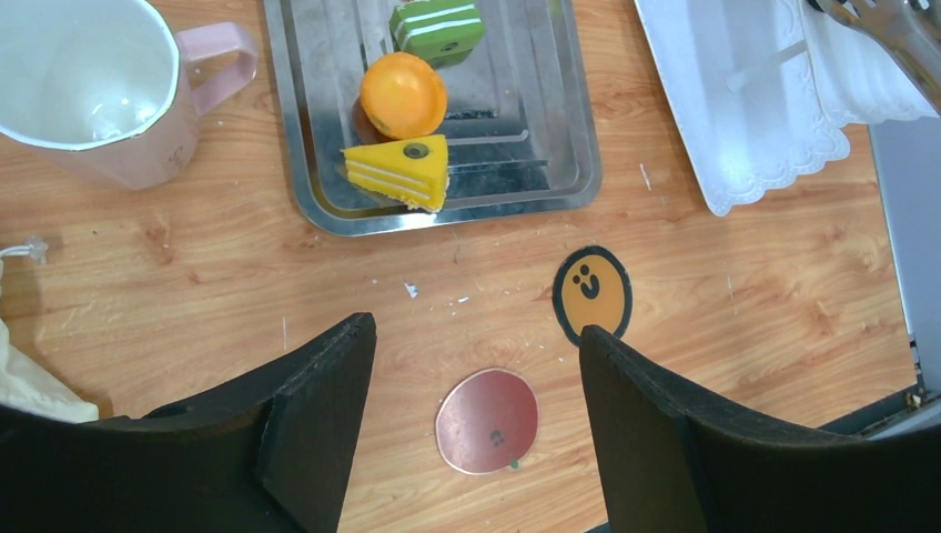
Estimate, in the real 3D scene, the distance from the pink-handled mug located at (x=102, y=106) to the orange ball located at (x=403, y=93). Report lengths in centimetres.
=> 18
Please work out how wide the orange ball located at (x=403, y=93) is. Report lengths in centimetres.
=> 6
